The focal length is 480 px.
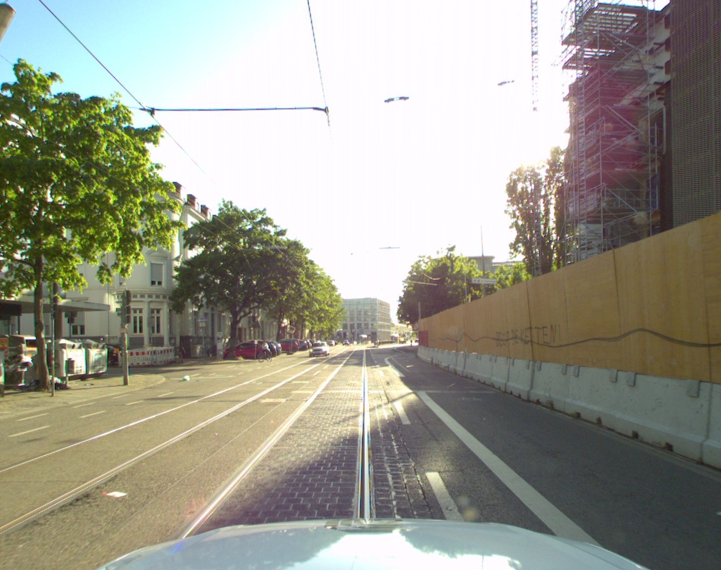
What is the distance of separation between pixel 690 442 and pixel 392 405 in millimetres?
5853

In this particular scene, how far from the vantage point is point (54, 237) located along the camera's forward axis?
631 inches

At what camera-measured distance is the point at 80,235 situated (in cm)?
1699

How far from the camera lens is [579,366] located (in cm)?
940

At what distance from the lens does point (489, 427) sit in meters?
7.87

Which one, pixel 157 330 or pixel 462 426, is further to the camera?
pixel 157 330

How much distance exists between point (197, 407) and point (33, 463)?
4816 mm

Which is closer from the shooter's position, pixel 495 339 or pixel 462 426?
pixel 462 426

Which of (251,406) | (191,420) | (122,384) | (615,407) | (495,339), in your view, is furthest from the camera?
(122,384)

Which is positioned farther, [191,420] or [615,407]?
[191,420]

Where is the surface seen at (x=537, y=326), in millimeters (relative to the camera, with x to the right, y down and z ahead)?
(4324, 1021, 11648)

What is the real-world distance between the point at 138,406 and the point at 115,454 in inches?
215

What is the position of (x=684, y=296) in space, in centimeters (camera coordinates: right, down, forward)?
(426, 17, 632)

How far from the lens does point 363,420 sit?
8.76 m

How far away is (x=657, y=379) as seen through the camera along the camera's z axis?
6889 mm

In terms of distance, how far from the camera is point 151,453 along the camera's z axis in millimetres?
6177

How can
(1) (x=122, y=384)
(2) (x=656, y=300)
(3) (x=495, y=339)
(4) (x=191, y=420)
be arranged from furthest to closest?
(1) (x=122, y=384)
(3) (x=495, y=339)
(4) (x=191, y=420)
(2) (x=656, y=300)

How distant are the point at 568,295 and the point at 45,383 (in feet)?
51.8

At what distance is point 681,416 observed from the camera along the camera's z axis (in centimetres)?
622

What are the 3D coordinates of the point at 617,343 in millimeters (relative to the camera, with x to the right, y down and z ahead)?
(4348, 1004, 8037)

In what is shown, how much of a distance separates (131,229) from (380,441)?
14332 mm

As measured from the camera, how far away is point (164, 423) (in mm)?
8523

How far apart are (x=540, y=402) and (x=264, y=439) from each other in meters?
6.95
